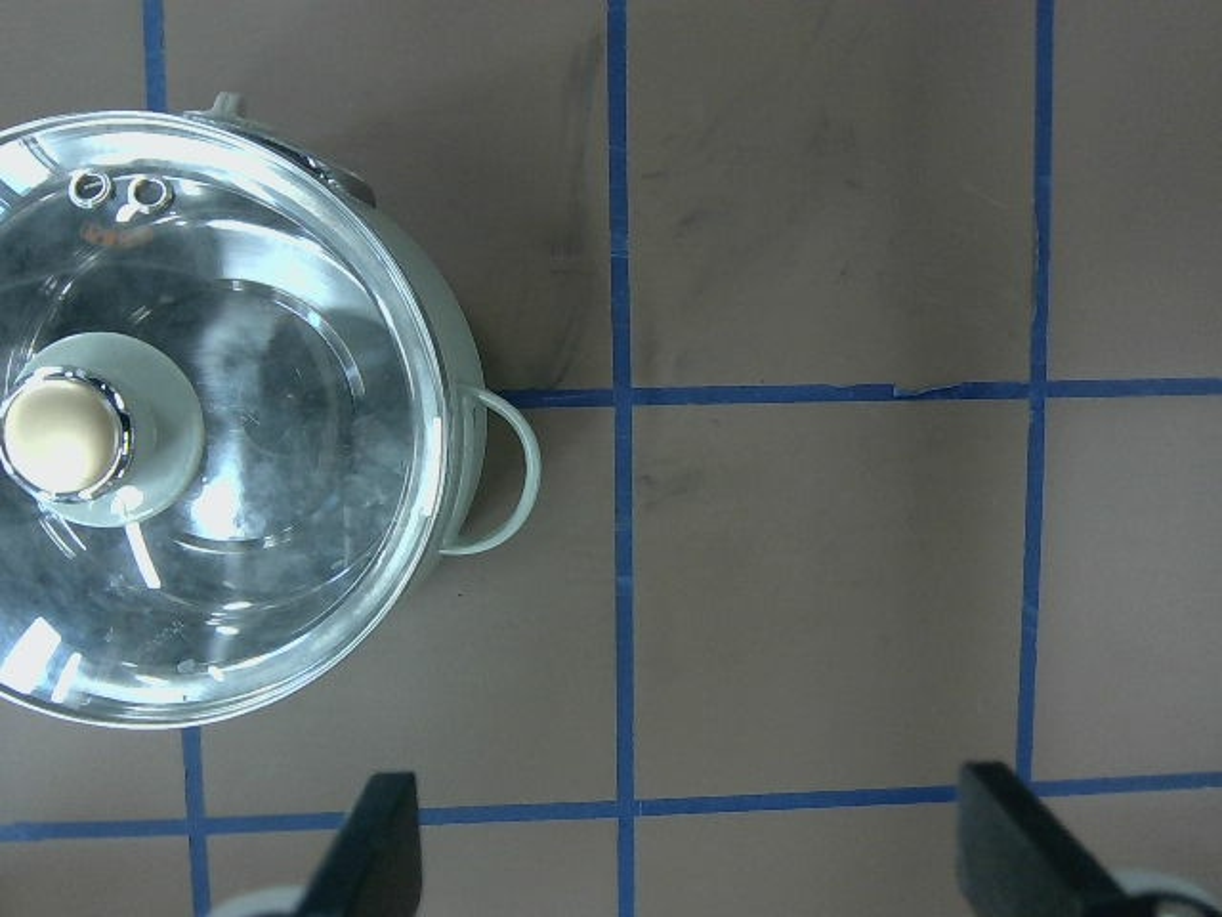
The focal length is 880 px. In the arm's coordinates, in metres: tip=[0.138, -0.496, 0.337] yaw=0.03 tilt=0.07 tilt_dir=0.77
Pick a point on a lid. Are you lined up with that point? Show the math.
Lid: at (222, 411)
Going straight down, the gripper lands at: (609, 534)
Offset right in the image ≈ -0.169 m
Offset up in the image ≈ 0.072 m
Image right, in the arm's axes = (cos(yaw), sin(yaw)) = (cos(0.03), sin(0.03)) = (1.000, 0.030)
Image up, in the arm's axes = (-sin(yaw), cos(yaw)) = (-0.030, 1.000)
Move = offset right × image right + offset up × image up = -0.169 × (1.000, 0.030) + 0.072 × (-0.030, 1.000) = (-0.171, 0.067) m
Target = tip + move = (0.138, -0.496) + (-0.171, 0.067) = (-0.033, -0.429) m
Length of the move = √((-0.171)² + 0.067²) = 0.184 m
Lined up (within 0.02 m)? 0.184 ≥ 0.02, so no
